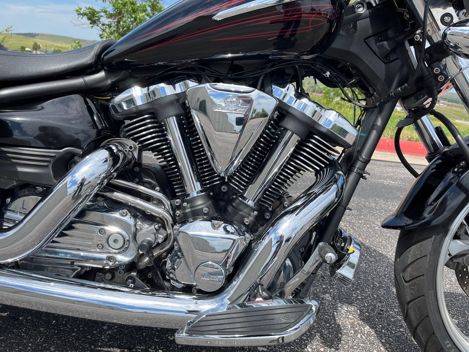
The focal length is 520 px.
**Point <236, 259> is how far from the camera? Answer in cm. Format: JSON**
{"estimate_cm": 135.6}

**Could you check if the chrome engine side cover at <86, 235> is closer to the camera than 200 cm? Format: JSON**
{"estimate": true}

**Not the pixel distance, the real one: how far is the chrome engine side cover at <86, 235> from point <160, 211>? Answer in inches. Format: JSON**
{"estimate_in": 8.6}

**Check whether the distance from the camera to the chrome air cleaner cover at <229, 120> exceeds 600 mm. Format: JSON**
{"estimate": true}

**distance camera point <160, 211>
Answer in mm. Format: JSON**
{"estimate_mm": 1377}

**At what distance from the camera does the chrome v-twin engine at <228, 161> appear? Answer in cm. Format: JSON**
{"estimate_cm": 131.8}

